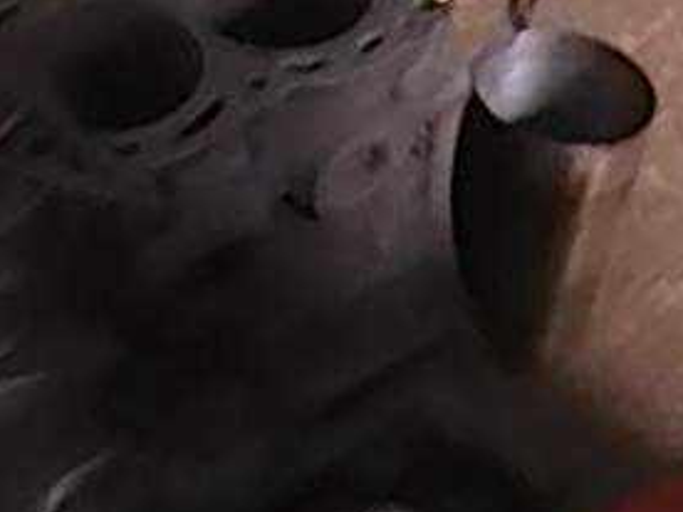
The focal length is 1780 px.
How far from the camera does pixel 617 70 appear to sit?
0.963 meters

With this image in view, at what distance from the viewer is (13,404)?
28.80 inches

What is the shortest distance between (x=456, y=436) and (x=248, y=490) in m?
0.112

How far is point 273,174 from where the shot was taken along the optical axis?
0.751 metres

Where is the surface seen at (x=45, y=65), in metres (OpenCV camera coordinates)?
(-0.127, -0.082, 0.757)

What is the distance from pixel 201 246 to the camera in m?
0.735

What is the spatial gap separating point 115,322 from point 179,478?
3.80 inches

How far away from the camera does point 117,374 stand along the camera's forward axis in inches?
29.58

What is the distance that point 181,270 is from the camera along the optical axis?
2.419 feet

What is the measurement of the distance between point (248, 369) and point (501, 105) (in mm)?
256

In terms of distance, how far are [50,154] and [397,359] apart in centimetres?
23.8

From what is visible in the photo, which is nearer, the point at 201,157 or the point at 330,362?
the point at 201,157

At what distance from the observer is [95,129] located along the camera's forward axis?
73.7 cm

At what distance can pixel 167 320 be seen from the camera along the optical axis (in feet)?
2.456

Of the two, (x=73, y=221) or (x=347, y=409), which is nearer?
(x=73, y=221)

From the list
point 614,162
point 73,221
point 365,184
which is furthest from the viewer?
point 614,162

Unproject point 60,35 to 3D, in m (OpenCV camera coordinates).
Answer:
(-0.122, -0.096, 0.768)

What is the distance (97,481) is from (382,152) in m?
0.210

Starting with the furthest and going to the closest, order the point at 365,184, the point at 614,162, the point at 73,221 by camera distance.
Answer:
the point at 614,162
the point at 365,184
the point at 73,221

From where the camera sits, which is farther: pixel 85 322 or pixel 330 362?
pixel 330 362

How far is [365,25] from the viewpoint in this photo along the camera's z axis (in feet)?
2.521

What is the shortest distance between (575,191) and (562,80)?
8.7 centimetres

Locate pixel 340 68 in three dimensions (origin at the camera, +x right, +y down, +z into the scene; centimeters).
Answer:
(-0.1, -8.0, 76.3)
